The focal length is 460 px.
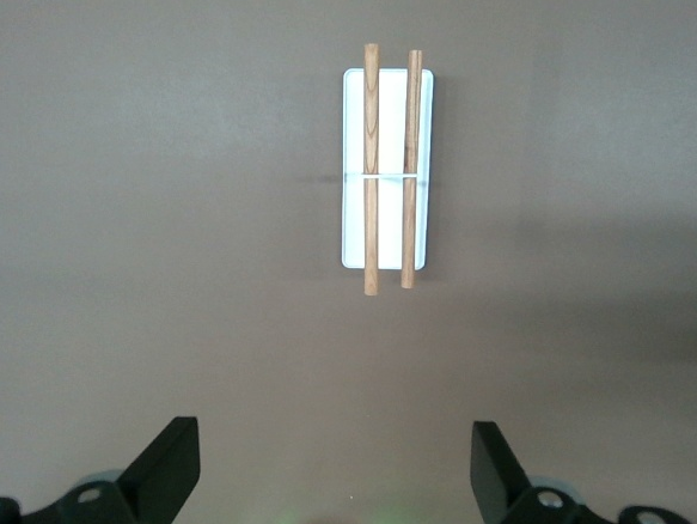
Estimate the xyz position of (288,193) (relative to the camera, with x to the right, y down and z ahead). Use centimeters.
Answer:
(-7.5, -8.7, 59.3)

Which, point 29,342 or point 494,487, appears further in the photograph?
point 29,342

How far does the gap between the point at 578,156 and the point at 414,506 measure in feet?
1.754

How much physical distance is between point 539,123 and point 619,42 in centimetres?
12.5

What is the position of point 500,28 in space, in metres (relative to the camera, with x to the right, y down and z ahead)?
(0.177, -0.272, 0.535)

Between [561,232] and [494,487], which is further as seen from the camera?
[561,232]

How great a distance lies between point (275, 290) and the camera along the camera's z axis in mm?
620

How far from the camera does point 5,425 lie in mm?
689

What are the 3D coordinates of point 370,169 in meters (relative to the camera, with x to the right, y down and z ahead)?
(0.021, -0.089, 0.451)

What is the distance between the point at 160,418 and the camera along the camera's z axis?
66.9cm

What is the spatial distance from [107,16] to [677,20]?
66.6 centimetres

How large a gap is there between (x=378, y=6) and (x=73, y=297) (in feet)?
1.789

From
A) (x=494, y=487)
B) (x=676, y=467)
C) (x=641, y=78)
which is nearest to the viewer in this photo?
(x=494, y=487)

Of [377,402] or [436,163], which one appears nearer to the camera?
[436,163]

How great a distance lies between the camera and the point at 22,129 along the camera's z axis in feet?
1.969

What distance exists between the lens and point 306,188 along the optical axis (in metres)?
0.590

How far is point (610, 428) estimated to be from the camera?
62.1 centimetres

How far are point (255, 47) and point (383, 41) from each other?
15.3 cm

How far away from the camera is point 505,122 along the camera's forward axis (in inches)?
21.88

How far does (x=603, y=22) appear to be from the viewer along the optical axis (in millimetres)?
525

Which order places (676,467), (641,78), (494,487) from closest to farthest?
1. (494,487)
2. (641,78)
3. (676,467)

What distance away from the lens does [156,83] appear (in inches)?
22.73

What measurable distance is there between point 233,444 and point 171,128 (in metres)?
0.441
